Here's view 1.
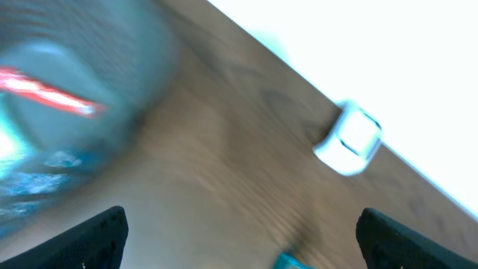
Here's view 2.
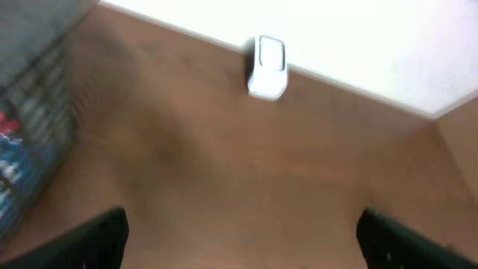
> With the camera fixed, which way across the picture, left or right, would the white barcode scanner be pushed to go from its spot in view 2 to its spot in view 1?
right
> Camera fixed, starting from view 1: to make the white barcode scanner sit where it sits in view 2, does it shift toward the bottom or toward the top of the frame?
toward the top
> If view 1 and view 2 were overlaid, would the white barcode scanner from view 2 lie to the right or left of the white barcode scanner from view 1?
left
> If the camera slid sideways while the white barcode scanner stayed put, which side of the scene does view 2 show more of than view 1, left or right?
right
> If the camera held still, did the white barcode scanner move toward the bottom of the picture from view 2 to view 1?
yes
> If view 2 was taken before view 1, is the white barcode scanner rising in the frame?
no
